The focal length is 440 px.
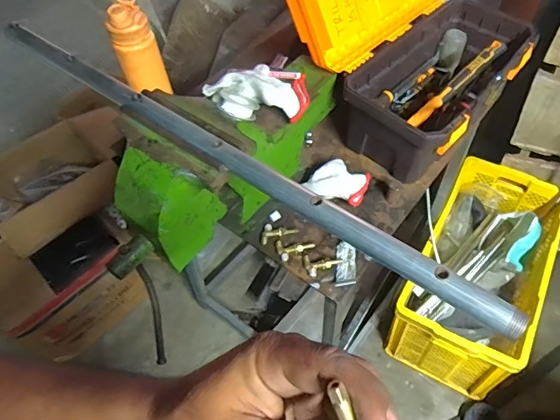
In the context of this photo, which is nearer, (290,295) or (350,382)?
(350,382)

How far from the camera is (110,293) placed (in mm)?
1397

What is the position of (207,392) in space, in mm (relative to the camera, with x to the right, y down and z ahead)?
(-35, 89, 221)

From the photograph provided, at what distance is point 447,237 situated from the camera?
1463mm

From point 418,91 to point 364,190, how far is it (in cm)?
28.9

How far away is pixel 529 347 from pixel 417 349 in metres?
0.325

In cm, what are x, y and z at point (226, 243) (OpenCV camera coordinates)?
(-19.0, 12.3, 164.7)

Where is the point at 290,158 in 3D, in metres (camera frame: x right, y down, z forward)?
(0.021, -0.094, 0.810)

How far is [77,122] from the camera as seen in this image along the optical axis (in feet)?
5.202

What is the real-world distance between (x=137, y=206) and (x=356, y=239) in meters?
0.310

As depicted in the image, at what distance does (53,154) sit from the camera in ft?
5.211

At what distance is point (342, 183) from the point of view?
79.8 cm

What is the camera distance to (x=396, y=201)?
0.807 metres

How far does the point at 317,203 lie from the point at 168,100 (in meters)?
0.299

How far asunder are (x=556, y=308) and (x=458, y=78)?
3.471 feet

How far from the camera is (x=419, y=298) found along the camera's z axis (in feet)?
4.652

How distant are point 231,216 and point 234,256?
819 mm

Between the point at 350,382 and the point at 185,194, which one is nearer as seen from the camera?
the point at 350,382

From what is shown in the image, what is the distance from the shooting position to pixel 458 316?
1.283 m

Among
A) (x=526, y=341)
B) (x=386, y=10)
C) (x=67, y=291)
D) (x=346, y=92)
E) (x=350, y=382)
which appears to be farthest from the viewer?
(x=67, y=291)

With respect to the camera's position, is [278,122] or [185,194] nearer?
[185,194]

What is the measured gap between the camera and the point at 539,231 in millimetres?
1343

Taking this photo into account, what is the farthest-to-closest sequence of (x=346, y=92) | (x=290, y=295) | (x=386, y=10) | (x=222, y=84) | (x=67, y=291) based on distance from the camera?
1. (x=290, y=295)
2. (x=67, y=291)
3. (x=386, y=10)
4. (x=346, y=92)
5. (x=222, y=84)
